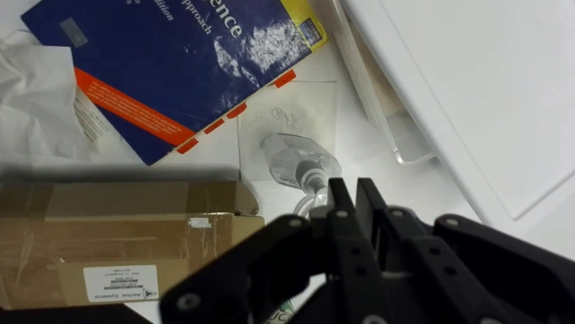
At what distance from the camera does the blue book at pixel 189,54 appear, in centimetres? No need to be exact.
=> The camera sees the blue book at pixel 189,54 at a depth of 34 cm.
